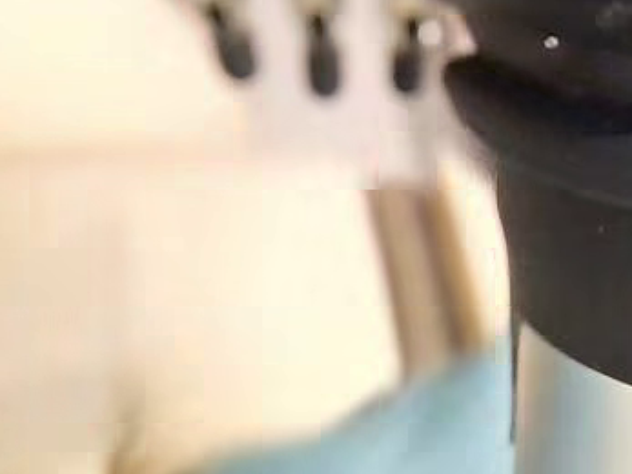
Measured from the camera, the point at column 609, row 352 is 8.9 cm away.
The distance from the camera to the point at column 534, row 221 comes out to 8.7 cm.
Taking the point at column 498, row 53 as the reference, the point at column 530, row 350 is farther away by 2.4 cm.
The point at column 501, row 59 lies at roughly 7.7 cm from the camera.
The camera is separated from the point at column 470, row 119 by 8.5 cm.
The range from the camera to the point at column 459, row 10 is 8.0 cm.
